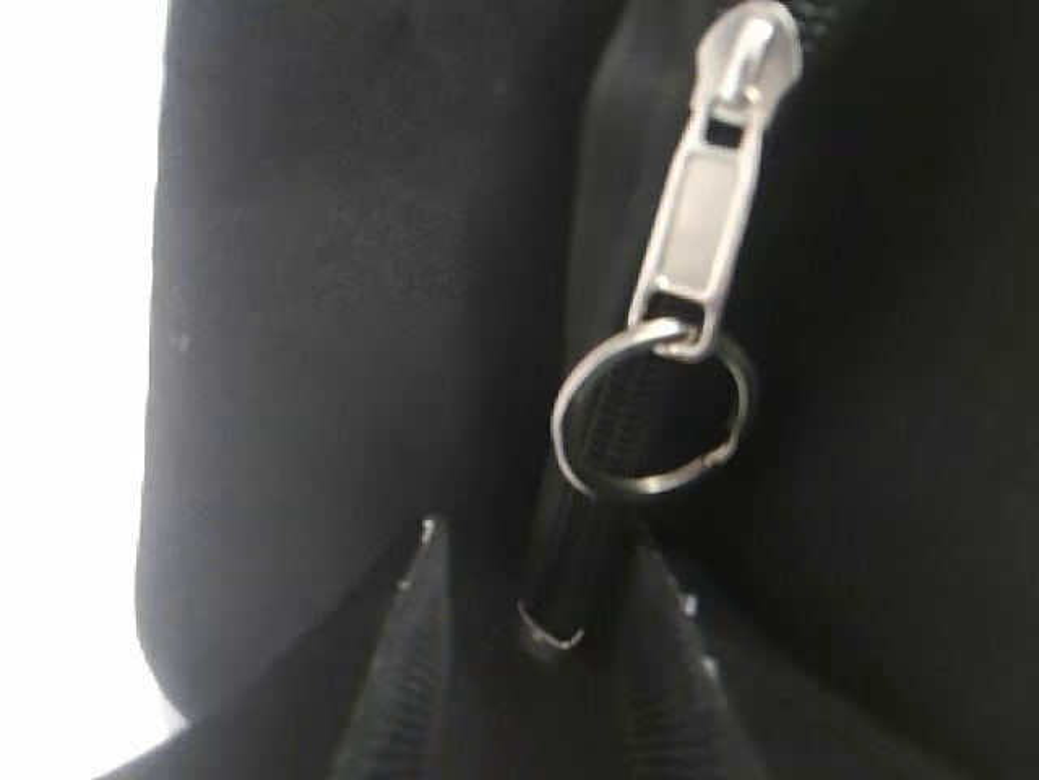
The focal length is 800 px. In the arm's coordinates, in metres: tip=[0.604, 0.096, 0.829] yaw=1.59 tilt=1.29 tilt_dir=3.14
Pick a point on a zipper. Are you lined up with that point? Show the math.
Zipper: at (715, 213)
Going straight down, the gripper lands at: (534, 573)
Gap right in the image ≈ 0.013 m
Gap up in the image ≈ 0.000 m
Image right, in the arm's axes = (cos(yaw), sin(yaw)) = (cos(1.59), sin(1.59)) = (-0.019, 1.000)
Image up, in the arm's axes = (-sin(yaw), cos(yaw)) = (-1.000, -0.019)
Move = gap right × image right + gap up × image up = 0.013 × (-0.019, 1.000) + 0.000 × (-1.000, -0.019) = (0.000, 0.013) m
New position = tip + move = (0.604, 0.096) + (0.000, 0.013) = (0.604, 0.109) m
Distance to move = √(0.000² + 0.013²) = 0.013 m
Lined up (within 0.02 m)? 0.013 < 0.02, so yes
